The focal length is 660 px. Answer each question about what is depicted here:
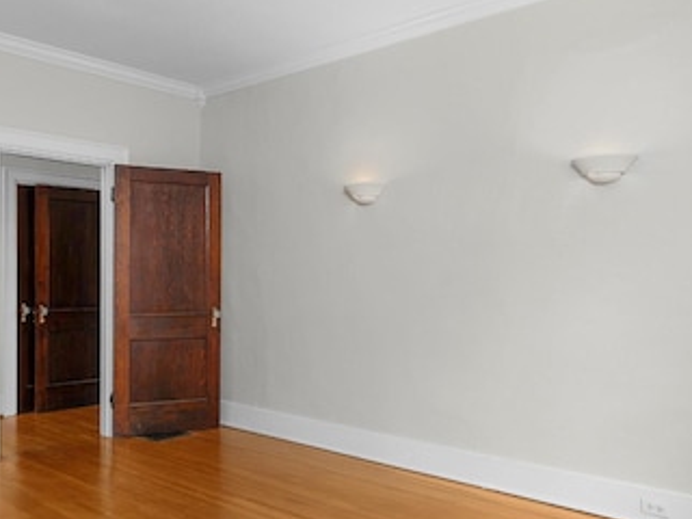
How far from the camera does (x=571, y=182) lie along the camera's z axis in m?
4.00

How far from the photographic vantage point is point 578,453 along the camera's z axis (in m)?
3.92

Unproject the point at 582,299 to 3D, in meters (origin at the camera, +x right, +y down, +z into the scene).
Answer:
(1.29, 0.24, 3.95)

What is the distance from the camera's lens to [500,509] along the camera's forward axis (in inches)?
151

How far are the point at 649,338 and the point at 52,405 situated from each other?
504cm

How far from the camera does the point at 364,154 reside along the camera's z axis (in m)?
4.88

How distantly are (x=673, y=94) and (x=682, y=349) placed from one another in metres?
1.29

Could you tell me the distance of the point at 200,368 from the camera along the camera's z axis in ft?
17.8

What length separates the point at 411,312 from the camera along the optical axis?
15.1 feet

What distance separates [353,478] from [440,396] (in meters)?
0.78

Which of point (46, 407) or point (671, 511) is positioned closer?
point (671, 511)

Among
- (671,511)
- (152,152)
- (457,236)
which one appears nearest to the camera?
(671,511)

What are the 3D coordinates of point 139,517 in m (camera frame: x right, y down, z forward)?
(-1.10, 1.38, 3.32)

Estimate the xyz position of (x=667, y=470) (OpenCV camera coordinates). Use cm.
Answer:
(161, 109, 364)

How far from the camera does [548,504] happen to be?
396 centimetres

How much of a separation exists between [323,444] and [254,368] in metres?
0.92

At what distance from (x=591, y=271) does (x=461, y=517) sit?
1.54 metres

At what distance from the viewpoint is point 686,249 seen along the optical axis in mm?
3645

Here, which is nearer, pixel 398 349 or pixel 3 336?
pixel 398 349

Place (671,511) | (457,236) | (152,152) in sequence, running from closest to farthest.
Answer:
1. (671,511)
2. (457,236)
3. (152,152)

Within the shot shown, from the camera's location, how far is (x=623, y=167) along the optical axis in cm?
374

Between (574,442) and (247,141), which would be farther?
(247,141)

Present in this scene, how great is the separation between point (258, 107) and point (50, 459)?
3226 millimetres
